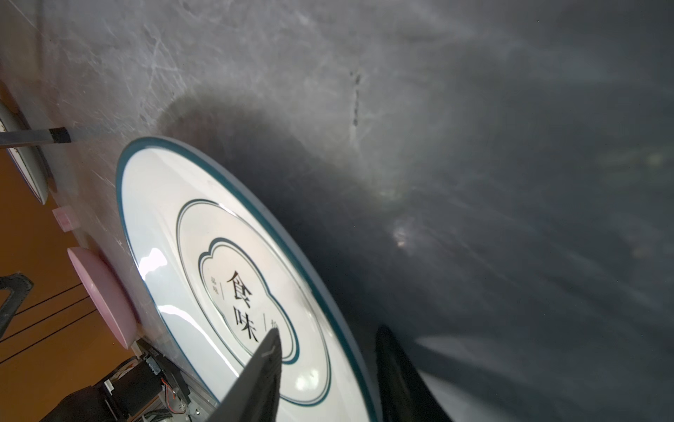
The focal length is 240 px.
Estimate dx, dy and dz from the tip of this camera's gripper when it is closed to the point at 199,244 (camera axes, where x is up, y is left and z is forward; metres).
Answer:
(0.028, 0.074, 0.043)

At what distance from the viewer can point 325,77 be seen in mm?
71

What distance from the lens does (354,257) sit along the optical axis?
3.53 inches

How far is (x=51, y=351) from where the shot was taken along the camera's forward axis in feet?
1.776

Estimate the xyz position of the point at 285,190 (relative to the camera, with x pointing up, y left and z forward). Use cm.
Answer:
(0.6, 1.8, 9.8)

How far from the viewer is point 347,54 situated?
6.5cm

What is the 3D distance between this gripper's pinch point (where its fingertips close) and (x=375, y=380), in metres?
0.034

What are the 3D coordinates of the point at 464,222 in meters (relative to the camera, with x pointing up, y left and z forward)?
(-0.005, -0.036, 0.063)

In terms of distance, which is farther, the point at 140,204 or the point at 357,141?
the point at 140,204

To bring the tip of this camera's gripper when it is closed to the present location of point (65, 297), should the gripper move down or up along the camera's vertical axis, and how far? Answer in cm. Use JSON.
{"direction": "down", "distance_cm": 15.8}

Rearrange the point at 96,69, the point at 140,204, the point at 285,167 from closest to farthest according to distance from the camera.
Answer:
1. the point at 285,167
2. the point at 140,204
3. the point at 96,69

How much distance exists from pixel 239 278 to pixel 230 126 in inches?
2.91

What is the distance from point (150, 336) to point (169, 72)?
0.476 metres

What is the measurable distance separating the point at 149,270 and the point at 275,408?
15.2 centimetres

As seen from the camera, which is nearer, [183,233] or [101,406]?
[183,233]

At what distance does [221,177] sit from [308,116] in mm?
35

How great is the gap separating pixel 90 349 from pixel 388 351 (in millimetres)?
851

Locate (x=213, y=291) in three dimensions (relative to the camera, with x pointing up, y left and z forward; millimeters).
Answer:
(-53, 75, 154)

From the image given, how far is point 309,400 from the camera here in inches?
4.74

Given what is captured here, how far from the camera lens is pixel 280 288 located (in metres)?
0.109

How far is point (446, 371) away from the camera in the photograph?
83mm

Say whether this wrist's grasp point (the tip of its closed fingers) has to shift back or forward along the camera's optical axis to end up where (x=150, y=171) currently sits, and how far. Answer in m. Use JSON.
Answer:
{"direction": "forward", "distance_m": 0.022}

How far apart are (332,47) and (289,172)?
43mm

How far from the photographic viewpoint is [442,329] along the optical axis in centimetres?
7.8

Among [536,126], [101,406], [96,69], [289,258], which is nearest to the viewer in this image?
[536,126]

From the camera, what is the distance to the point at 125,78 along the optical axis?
14.3 centimetres

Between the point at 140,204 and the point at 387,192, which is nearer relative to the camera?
the point at 387,192
